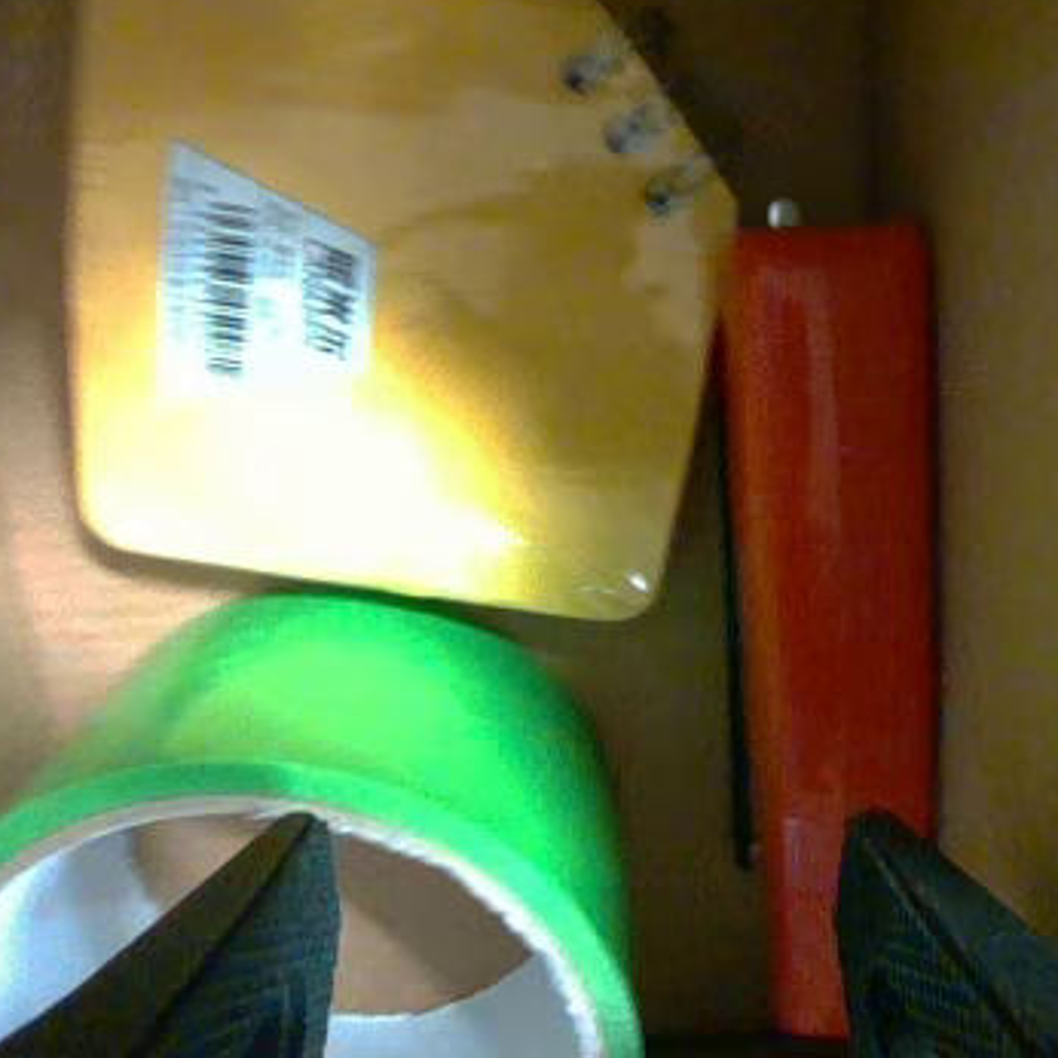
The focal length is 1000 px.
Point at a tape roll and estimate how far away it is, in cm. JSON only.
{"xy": [356, 710], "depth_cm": 11.9}
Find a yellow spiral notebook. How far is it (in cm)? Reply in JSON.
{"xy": [402, 200], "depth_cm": 11.9}
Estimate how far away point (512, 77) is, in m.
0.116
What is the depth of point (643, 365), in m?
0.125
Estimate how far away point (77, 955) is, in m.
0.142
